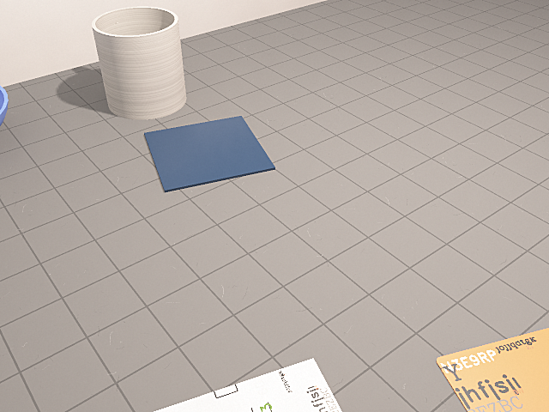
Query: Give me the depth of point (157,65). I need it in m.
Result: about 0.485 metres
Query: Looking at this photo, what's the depth of point (171,91) (m)?
Result: about 0.509 metres
Query: Point (433,98) is how far from the mug near (141,62) (m)?
Result: about 0.284 metres
Query: From the camera, how far is the tile near (206,153) (m)?
Result: about 0.464 metres
Query: Estimate, in the real 3D scene, the distance from point (257,149) to the tile near (206,153). I need it in m.
Result: about 0.044 metres
Query: Which is closer: point (431,337), the mug near (141,62)?
Result: point (431,337)
Query: From the camera, how far is point (433,98) (m)?
Result: about 0.548 metres
Query: Estimate depth: point (257,149). I need it in m.
Result: about 0.468 metres
